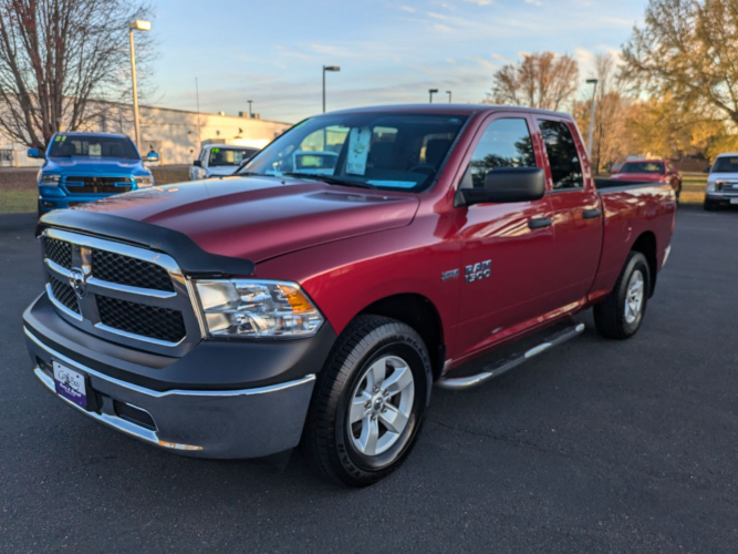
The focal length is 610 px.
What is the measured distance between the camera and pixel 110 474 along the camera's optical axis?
10.0 feet

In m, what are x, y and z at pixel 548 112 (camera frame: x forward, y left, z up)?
(4.42, -1.29, 1.18)

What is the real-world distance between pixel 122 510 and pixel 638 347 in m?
4.28

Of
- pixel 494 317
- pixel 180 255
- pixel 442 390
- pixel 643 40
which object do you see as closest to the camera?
pixel 180 255

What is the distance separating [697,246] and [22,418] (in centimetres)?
1169

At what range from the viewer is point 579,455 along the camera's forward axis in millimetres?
3327

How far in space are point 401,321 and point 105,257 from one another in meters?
1.38

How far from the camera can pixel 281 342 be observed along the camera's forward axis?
7.98 feet

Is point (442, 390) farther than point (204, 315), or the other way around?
point (442, 390)

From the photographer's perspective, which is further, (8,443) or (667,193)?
(667,193)

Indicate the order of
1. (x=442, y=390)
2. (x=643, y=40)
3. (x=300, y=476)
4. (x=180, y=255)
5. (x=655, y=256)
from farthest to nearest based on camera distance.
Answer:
(x=643, y=40) → (x=655, y=256) → (x=442, y=390) → (x=300, y=476) → (x=180, y=255)

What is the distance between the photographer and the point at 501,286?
3601 millimetres

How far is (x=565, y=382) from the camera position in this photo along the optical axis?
443cm

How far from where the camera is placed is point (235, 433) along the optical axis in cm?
242

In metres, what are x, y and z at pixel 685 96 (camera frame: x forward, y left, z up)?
(29.75, -15.36, 8.73)

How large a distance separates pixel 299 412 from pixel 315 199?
1.09 meters

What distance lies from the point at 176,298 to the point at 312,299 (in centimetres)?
54

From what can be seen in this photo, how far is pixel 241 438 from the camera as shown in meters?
2.44

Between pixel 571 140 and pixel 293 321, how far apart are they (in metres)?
3.06

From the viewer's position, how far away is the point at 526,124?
13.5 ft

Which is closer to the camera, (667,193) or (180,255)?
(180,255)

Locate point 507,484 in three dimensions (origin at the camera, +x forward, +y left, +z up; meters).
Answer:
(3.02, -0.68, -1.02)

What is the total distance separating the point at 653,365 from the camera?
482 centimetres
